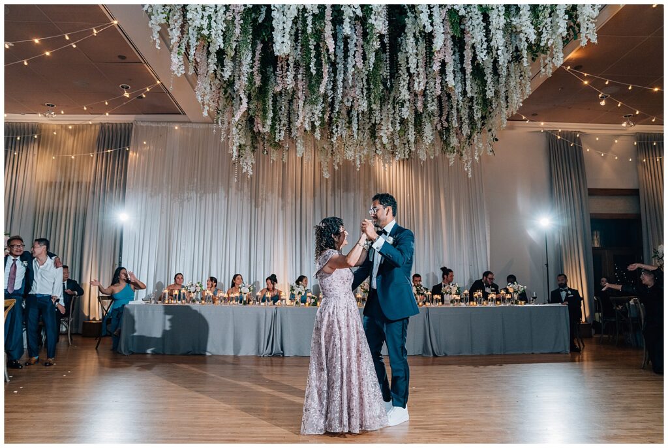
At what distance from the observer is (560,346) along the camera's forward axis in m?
6.64

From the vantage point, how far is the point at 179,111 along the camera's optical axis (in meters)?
9.59

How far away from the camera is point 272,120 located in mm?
5102

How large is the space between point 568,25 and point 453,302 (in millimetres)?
4207

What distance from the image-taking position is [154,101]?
357 inches

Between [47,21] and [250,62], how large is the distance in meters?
3.97

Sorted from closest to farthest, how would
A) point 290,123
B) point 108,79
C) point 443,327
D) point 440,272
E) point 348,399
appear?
point 348,399 < point 290,123 < point 443,327 < point 108,79 < point 440,272

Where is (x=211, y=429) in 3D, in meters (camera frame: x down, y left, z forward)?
(1.35, 0.81, 3.10)

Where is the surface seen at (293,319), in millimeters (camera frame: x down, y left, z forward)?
(1315, 559, 6457)

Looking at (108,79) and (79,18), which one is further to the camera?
(108,79)

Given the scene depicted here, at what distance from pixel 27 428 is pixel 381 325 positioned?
2436 mm

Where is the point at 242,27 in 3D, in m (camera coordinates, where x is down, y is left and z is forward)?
(-1.56, 0.72, 3.73)

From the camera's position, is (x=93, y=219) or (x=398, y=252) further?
(x=93, y=219)

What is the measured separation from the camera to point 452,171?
10164mm

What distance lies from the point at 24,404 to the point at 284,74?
11.4 feet

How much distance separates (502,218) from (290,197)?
4601mm

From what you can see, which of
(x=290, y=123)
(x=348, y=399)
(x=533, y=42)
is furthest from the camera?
(x=290, y=123)

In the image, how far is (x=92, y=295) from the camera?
30.7ft

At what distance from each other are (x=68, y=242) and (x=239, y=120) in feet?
20.8

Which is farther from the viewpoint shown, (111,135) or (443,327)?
(111,135)

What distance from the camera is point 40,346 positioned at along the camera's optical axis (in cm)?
704

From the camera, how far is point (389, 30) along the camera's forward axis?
4.25 meters

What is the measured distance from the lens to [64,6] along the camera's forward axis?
19.4 feet
